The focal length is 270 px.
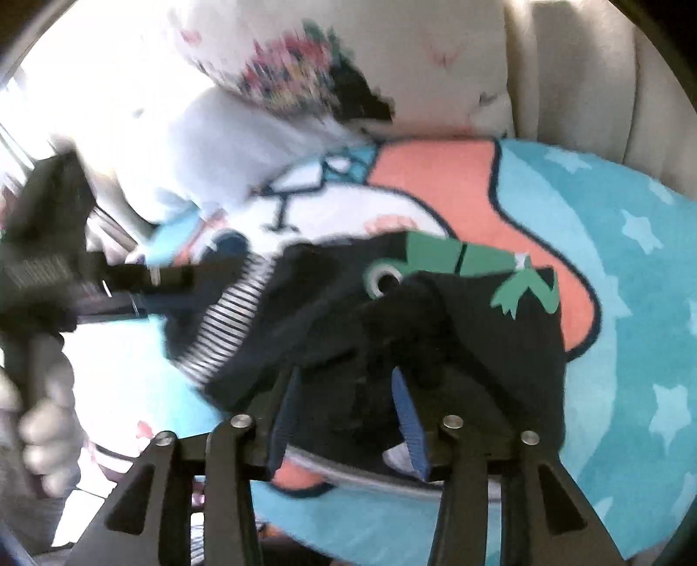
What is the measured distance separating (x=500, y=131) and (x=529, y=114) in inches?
1.98

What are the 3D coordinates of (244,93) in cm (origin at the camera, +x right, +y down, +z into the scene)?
(-11.6, -23.8, 22.2)

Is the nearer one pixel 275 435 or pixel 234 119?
pixel 275 435

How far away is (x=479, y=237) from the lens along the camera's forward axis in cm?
19.0

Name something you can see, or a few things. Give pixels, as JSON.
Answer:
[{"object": "teal starred blanket", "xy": [631, 304]}]

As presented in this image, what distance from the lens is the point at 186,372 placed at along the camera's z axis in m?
0.184

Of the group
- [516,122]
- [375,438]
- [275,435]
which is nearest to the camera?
[275,435]

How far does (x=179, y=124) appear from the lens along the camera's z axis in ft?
0.786

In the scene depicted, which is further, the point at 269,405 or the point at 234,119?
the point at 234,119

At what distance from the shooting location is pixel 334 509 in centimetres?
14.0

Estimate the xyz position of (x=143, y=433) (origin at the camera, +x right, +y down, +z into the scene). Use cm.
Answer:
(-25.1, 16.6, 23.0)

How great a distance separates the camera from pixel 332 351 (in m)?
0.163

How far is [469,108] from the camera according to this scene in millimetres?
194

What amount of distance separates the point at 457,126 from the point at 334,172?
15.1 cm

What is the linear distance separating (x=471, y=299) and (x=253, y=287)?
0.527 feet

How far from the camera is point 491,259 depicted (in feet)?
0.541

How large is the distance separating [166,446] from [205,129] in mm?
342

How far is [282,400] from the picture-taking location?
3.65 inches
